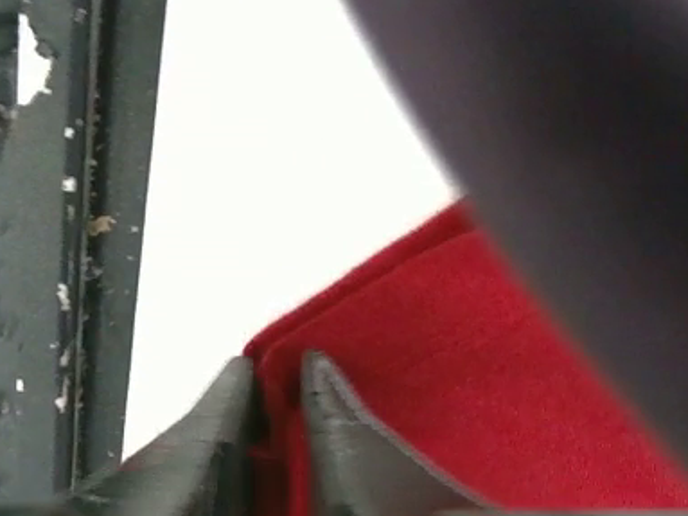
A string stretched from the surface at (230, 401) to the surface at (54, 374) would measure 49 mm.
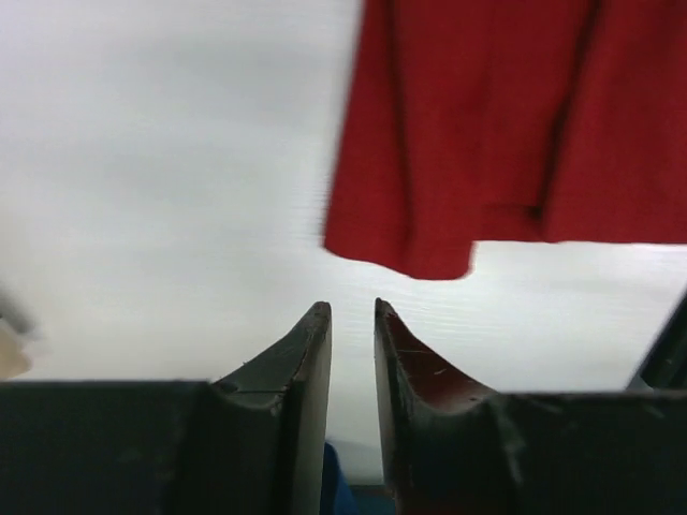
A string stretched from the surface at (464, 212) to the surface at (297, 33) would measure 119 mm.
